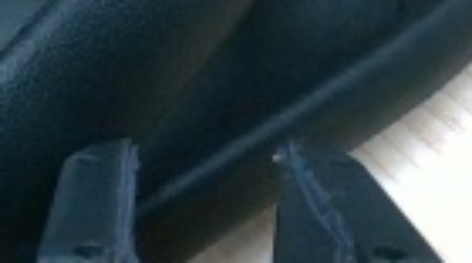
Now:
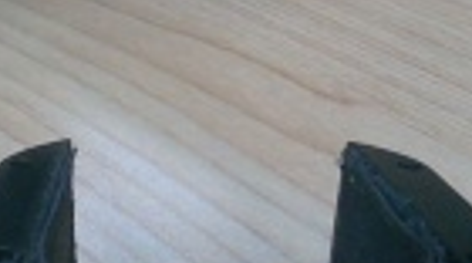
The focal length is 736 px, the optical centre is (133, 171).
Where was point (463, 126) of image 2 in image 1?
out of view
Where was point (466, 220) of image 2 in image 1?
on the gripper
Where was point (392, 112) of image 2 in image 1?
out of view
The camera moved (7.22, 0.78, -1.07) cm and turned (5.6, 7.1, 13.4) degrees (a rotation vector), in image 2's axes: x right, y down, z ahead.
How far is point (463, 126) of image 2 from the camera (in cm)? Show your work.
Same point in image 1: out of view, so can't triangulate
Depth ≈ 16.7 cm
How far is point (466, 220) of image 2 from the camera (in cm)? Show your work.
Same point in image 1: it moves with the camera, so can't triangulate
Depth ≈ 7.9 cm
